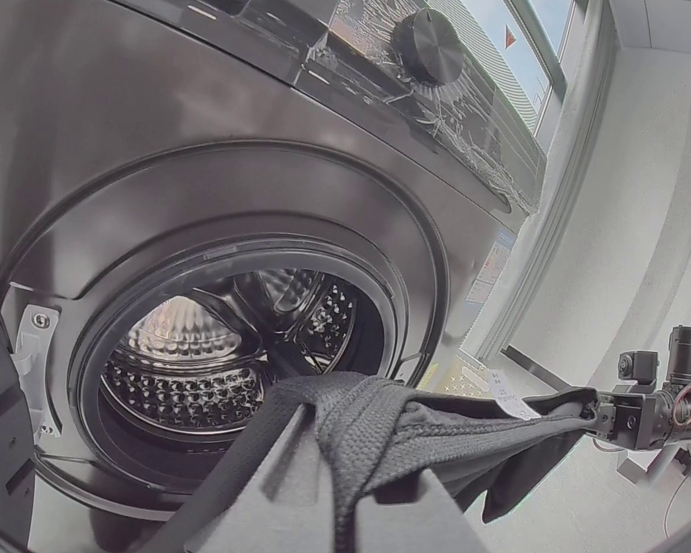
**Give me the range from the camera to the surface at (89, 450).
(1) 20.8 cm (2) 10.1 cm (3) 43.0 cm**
(1) 20.8 cm

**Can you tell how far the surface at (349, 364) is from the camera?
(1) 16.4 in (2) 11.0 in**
(1) 16.4 in

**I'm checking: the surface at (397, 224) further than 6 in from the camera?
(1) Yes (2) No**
(1) Yes

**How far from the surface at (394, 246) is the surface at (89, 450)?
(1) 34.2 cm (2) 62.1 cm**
(1) 34.2 cm

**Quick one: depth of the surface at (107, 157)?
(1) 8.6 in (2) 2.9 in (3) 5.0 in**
(3) 5.0 in

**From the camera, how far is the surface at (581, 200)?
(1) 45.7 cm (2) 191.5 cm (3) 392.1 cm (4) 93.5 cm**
(2) 191.5 cm

